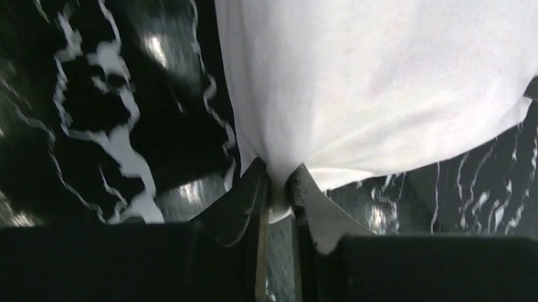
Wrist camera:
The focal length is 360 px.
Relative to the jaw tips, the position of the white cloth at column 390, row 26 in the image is higher.
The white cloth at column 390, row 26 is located 8.0 cm from the end effector's fingertips.
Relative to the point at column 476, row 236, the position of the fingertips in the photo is higher.
